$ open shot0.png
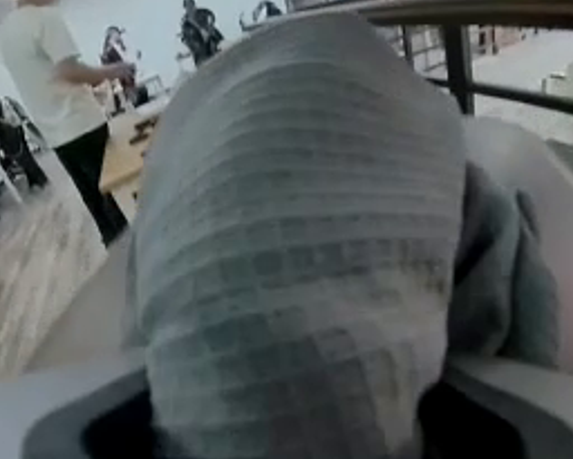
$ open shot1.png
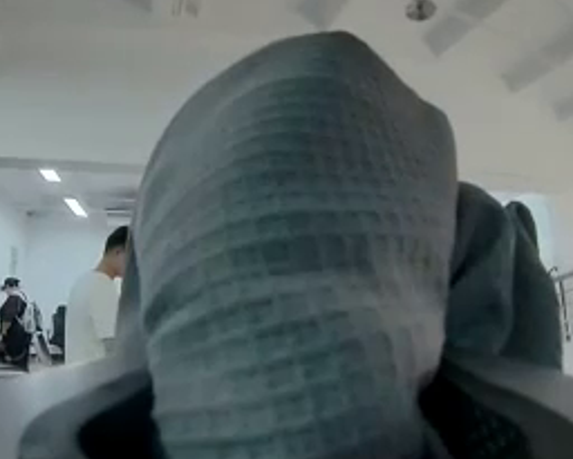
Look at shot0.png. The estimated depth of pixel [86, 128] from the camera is 1418mm.
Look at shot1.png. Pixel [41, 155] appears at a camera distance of 1758mm.
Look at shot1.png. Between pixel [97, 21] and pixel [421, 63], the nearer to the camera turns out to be pixel [97, 21].
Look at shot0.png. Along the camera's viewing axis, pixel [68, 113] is 1340mm out.
